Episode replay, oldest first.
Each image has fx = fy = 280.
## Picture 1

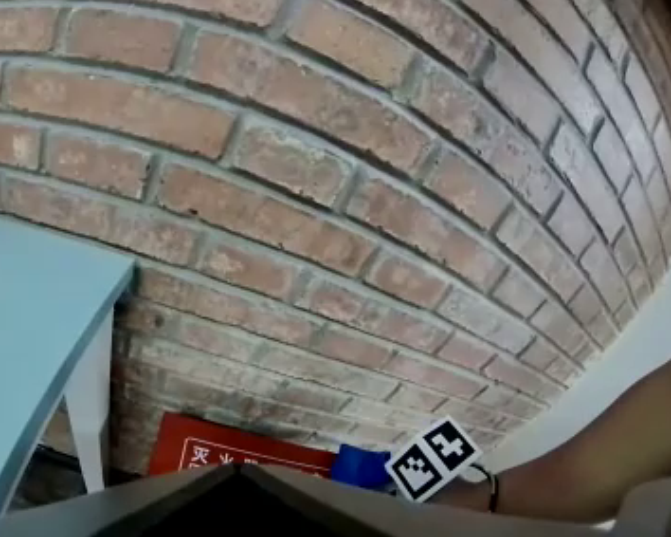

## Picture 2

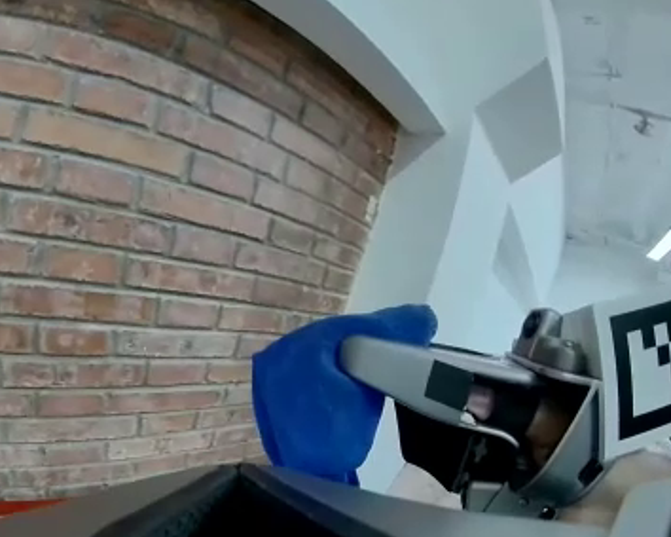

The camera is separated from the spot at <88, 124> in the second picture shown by 27.9cm.
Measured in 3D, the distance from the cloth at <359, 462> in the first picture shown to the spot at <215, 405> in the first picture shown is 25.8cm.
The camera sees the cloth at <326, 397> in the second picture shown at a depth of 15.6cm.
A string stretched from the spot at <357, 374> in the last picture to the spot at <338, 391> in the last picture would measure 1.5cm.
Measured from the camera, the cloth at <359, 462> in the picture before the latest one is 41.0cm away.
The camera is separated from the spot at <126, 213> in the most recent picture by 33.8cm.
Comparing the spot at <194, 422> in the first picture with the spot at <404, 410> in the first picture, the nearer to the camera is the spot at <194, 422> in the first picture.
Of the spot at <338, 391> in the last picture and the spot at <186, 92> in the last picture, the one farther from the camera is the spot at <186, 92> in the last picture.
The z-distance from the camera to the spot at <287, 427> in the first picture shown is 47.2cm.
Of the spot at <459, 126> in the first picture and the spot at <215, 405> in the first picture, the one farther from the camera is the spot at <215, 405> in the first picture.
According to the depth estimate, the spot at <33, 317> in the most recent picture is 24.7cm from the camera.
